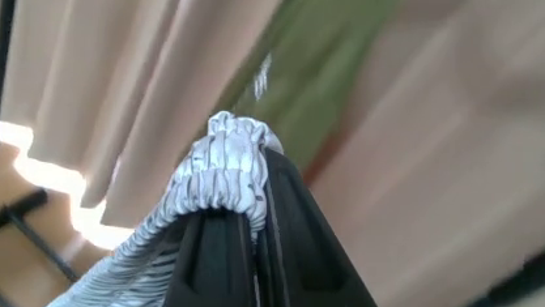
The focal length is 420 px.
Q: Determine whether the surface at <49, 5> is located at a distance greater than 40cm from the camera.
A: yes
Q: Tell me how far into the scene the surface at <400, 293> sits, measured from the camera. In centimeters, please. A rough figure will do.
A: 87cm
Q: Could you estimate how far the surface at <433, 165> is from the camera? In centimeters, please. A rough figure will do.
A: 71cm
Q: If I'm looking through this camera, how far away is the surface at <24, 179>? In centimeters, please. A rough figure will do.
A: 101cm
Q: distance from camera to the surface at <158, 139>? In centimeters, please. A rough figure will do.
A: 90cm
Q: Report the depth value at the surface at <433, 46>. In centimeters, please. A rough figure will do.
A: 63cm
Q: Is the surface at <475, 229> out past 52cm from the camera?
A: yes
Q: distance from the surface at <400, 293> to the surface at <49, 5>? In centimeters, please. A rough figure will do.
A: 92cm
